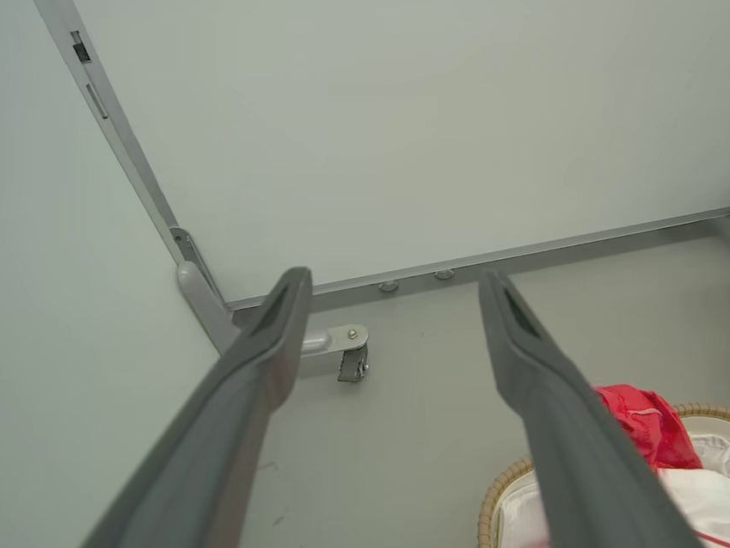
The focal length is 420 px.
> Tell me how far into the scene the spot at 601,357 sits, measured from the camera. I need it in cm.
It's roughly 62.0 centimeters from the lens.
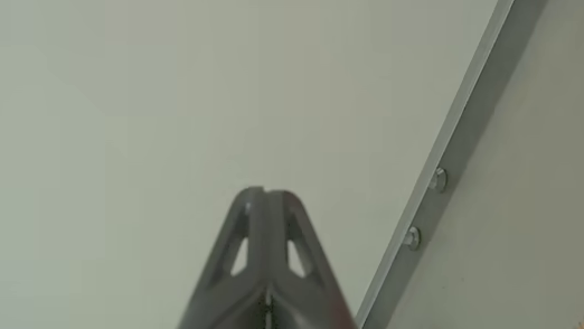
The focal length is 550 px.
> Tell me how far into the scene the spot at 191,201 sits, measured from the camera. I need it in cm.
It's roughly 73.8 centimeters from the lens.
